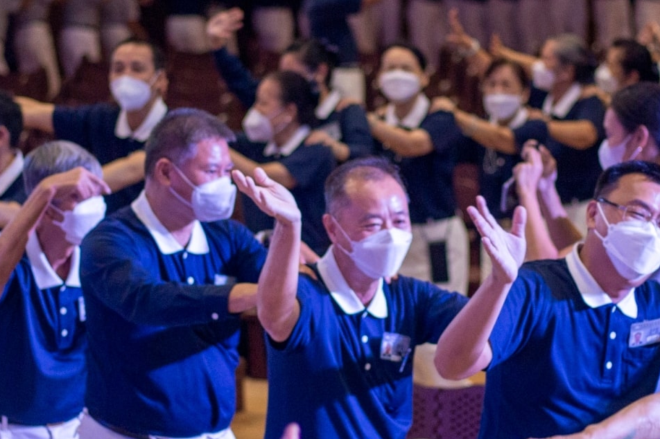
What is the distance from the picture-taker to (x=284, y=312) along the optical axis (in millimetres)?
3840

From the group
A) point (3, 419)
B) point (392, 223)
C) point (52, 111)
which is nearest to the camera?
point (392, 223)

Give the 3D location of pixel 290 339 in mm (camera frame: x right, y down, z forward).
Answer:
(-94, 285, 3917)

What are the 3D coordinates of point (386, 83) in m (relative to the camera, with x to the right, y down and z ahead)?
(0.28, -0.67, 8.09)

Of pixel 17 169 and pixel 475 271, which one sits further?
pixel 475 271

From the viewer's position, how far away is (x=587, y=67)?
26.8 ft

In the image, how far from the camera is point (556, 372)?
4.00 m

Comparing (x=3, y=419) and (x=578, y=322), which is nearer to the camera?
(x=578, y=322)

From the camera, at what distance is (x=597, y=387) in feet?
13.3

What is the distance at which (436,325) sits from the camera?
13.5 feet

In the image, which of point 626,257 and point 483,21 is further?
point 483,21

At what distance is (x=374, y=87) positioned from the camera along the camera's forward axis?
47.8 ft

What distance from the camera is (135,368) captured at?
14.1 feet

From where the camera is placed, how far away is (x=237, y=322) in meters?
4.30

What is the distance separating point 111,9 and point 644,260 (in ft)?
44.5

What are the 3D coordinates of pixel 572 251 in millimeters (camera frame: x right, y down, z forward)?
(623, 83, 4238)

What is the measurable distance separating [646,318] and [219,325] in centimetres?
110

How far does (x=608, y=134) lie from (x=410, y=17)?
47.2 ft

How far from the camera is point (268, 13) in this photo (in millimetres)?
18736

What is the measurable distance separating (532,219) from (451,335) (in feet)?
4.26

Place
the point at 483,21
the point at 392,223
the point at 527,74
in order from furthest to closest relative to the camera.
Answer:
the point at 483,21 > the point at 527,74 > the point at 392,223

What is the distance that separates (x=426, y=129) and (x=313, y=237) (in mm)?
853

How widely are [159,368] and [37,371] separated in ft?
2.46
